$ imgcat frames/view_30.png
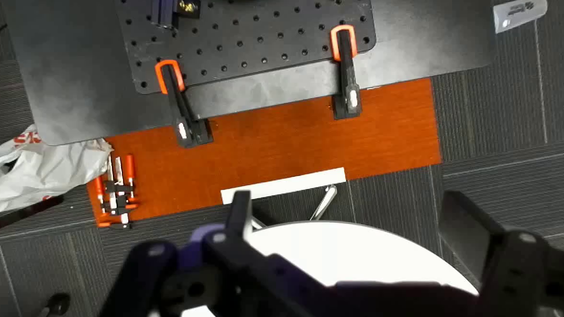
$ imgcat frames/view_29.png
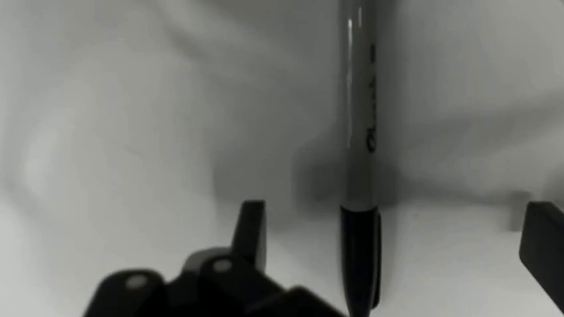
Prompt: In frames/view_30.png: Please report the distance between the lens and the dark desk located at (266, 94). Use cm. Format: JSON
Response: {"value_cm": 48.6}

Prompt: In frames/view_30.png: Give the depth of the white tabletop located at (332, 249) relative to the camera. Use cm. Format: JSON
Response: {"value_cm": 49.1}

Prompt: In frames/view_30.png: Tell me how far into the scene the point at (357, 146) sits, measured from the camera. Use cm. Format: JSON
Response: {"value_cm": 117.9}

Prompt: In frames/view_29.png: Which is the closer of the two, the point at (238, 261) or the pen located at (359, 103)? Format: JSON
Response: {"value": "point at (238, 261)"}

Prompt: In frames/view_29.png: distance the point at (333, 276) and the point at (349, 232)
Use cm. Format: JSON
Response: {"value_cm": 2.8}

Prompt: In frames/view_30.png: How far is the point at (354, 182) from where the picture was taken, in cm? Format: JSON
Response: {"value_cm": 122.1}

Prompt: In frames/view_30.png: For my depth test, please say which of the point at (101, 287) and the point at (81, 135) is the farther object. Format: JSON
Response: {"value": "point at (101, 287)"}

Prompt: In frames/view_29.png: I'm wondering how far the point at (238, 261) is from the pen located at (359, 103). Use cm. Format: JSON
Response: {"value_cm": 5.9}

